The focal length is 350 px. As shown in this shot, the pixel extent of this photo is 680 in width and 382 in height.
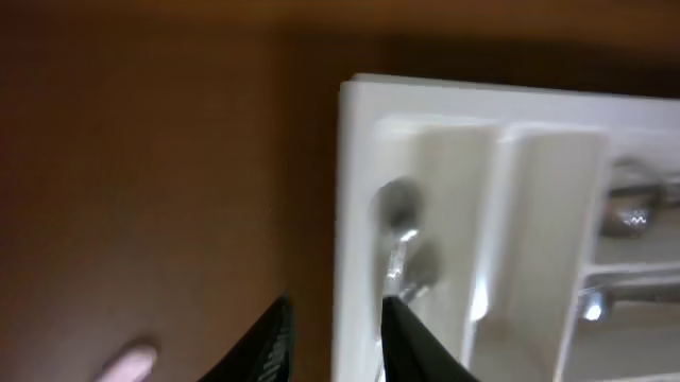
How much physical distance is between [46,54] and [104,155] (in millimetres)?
63

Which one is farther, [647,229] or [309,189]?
[647,229]

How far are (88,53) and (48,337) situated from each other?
0.190 meters

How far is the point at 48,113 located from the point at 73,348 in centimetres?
16.0

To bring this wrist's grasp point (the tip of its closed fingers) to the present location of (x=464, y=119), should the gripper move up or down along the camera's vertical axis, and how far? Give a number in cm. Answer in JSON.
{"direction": "up", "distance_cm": 7.6}

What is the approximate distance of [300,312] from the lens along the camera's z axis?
0.863ft

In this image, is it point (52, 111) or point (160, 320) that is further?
point (160, 320)

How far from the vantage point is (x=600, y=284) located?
12.04 inches

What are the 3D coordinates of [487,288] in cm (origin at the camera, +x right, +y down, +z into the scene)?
(12.2, 8.1, 28.7)

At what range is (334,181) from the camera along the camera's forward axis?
24.4 cm

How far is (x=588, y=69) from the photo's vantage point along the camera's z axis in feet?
0.862

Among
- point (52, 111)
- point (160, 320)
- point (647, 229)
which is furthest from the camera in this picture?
point (647, 229)

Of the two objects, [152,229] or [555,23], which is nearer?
[152,229]

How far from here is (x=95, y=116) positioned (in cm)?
20.7

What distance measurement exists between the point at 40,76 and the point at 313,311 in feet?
0.756

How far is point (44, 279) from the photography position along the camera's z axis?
0.223 metres

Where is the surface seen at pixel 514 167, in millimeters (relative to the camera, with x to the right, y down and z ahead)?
(134, -19, 266)

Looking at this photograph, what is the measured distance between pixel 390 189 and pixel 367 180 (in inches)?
2.27

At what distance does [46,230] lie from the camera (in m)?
0.216

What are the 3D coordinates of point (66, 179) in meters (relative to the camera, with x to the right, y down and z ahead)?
(-0.171, -0.008, 0.212)

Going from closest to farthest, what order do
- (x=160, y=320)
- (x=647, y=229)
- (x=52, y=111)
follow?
(x=52, y=111), (x=160, y=320), (x=647, y=229)

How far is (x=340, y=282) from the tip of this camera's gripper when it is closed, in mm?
111

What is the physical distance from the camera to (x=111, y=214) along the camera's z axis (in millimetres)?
222

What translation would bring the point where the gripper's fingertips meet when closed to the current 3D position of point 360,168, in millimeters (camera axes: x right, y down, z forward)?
(12, -47, 100)

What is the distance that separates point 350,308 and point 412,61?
169 millimetres

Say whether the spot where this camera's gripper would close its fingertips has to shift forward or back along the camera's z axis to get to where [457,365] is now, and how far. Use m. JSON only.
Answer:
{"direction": "back", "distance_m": 0.036}

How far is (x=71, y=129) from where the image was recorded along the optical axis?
8.13 inches
